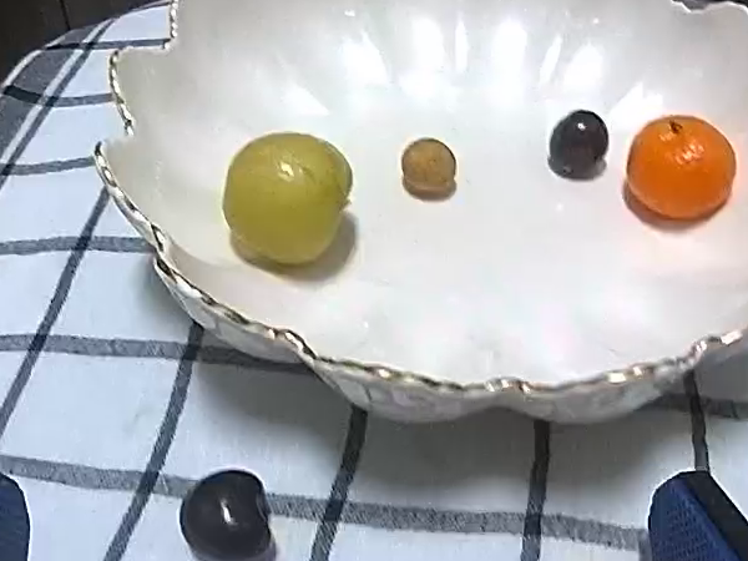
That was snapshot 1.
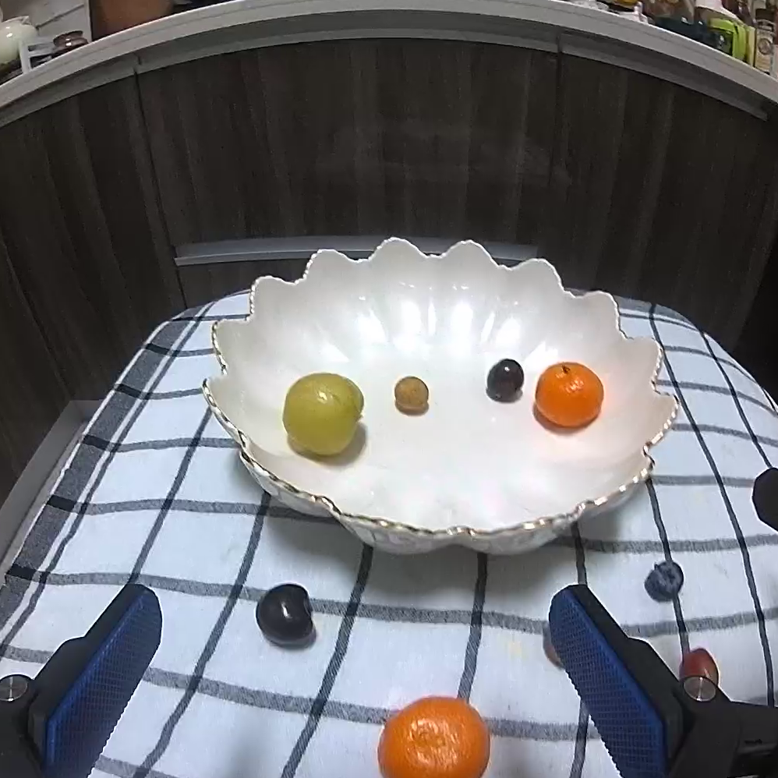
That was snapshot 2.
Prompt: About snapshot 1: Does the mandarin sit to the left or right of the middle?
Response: Right

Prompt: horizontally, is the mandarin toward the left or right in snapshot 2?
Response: Right

